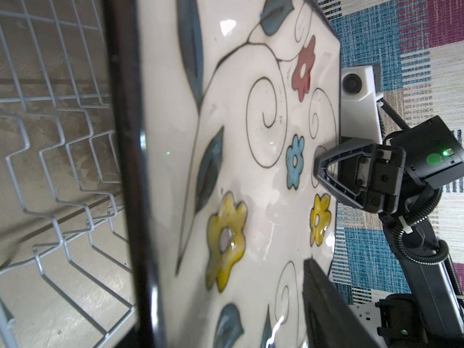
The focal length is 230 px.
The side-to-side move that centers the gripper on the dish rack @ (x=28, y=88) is 244 mm to the left.
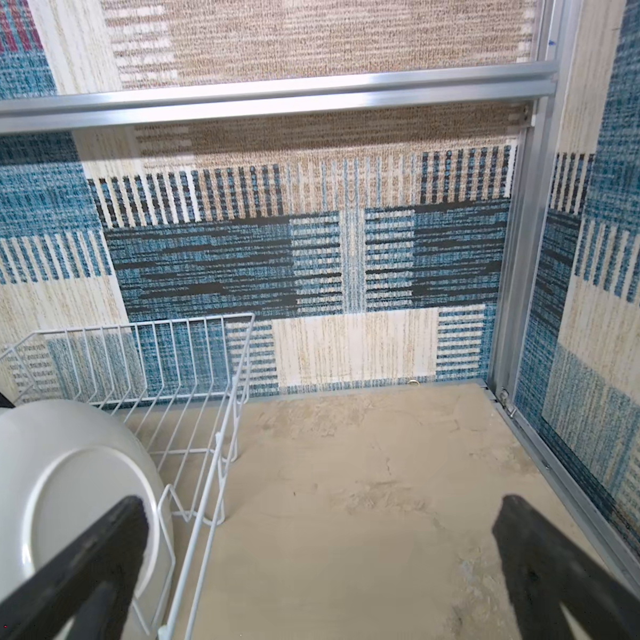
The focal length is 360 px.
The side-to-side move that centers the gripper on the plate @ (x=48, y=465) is 190 mm to the left.
